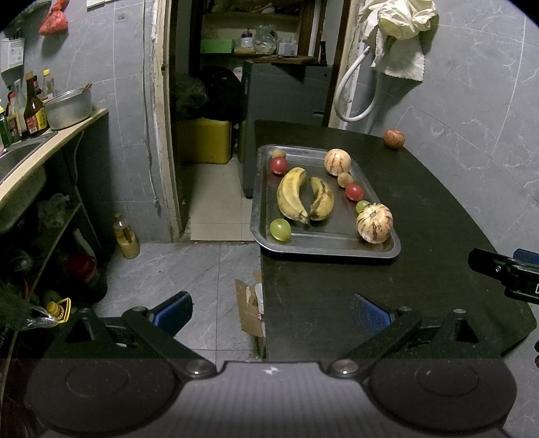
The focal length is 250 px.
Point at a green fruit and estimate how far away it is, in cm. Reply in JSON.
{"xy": [279, 228], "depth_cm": 31.0}
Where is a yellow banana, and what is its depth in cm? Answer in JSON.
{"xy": [289, 201], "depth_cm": 33.6}
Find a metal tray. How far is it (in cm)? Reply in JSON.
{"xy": [332, 236], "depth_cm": 34.1}
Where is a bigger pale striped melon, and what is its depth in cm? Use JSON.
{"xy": [337, 161], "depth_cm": 44.2}
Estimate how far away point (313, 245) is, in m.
0.323
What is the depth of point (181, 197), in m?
1.266
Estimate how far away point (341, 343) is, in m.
0.223
